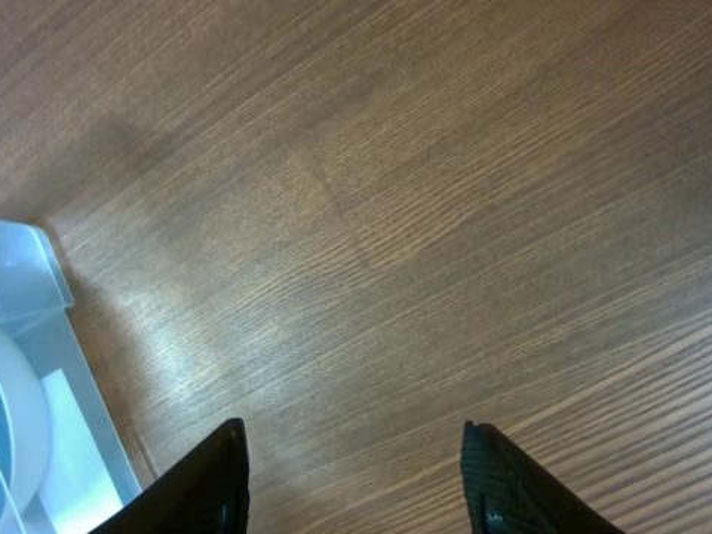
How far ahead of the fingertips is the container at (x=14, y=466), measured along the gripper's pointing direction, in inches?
Along the tool axis, the container at (x=14, y=466) sits beyond the tool tip by 5.8 in.

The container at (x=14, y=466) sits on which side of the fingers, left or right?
Compared with the jaws, the container at (x=14, y=466) is off to the left.

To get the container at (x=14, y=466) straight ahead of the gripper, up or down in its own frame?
In the gripper frame, pointing straight at the container at (x=14, y=466) requires the gripper to move down.

